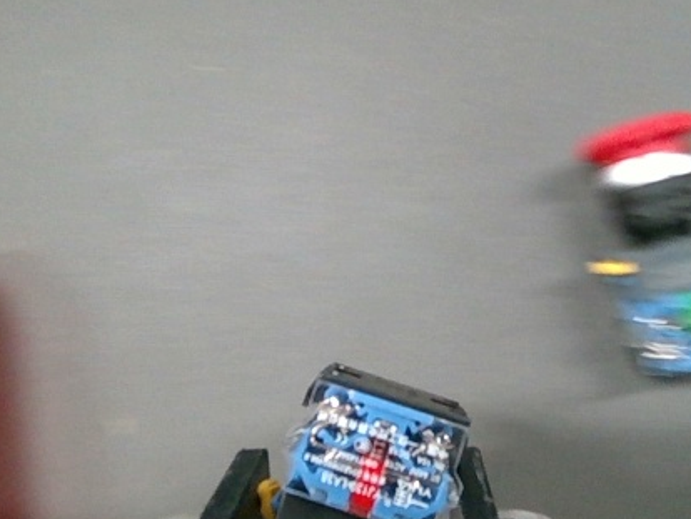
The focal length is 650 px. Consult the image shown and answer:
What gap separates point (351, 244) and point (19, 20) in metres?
0.176

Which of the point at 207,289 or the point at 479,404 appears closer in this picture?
the point at 479,404

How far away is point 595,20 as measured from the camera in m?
0.224

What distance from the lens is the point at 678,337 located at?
18.3 centimetres

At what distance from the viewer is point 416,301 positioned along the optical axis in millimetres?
232

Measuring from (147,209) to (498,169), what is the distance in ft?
0.451

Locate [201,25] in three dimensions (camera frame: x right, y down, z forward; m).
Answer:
(-0.057, -0.093, 0.265)

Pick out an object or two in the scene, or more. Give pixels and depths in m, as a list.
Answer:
- button [368, 464]: 0.133 m

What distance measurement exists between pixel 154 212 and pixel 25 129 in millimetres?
70

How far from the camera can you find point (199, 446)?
0.248m

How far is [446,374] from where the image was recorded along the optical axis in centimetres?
22.7

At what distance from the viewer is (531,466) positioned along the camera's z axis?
0.709 ft

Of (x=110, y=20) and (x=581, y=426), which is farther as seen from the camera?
(x=110, y=20)

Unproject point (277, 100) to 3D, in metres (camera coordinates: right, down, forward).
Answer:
(-0.025, -0.061, 0.253)

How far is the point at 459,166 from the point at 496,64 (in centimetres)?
4.0

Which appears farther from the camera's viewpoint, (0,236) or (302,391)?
(0,236)

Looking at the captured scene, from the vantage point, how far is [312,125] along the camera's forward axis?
248 mm

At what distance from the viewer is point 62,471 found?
26.1cm
